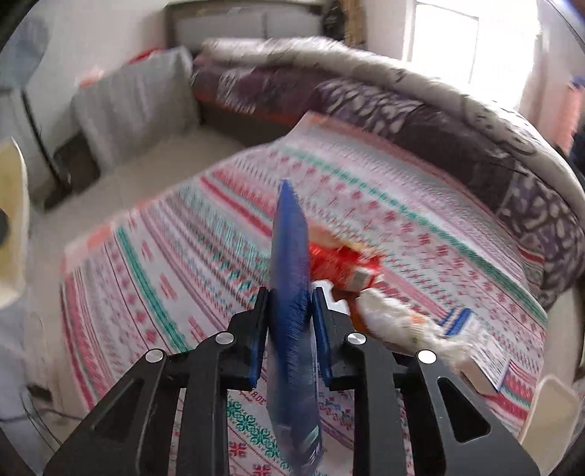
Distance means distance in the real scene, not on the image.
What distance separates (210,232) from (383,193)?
0.25 m

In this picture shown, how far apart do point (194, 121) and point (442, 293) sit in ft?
4.50

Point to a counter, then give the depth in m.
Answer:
(202, 256), 0.261 m

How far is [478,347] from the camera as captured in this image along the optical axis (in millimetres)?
154

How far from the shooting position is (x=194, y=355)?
0.07m

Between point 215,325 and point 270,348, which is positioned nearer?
point 270,348

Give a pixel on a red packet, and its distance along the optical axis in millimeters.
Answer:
(342, 265), 208 millimeters

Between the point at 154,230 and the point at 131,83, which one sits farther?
the point at 131,83

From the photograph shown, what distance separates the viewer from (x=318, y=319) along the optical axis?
0.09 meters

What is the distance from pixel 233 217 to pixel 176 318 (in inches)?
5.92

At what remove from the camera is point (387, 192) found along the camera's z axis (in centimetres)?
32.1

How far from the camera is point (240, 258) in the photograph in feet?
0.85

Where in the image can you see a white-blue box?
(480,350)

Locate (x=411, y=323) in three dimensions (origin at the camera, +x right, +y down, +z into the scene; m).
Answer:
(0.100, 0.072, 0.168)

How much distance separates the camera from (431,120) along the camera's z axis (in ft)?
1.25

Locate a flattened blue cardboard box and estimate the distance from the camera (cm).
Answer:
(292, 312), 10.0 cm

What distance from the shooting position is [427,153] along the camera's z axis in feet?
1.28

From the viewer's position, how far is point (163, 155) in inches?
39.13

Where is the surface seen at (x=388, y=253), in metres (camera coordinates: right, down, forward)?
(0.115, 0.019, 0.262)

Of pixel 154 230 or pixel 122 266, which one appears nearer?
pixel 122 266

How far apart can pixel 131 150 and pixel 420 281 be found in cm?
133.7
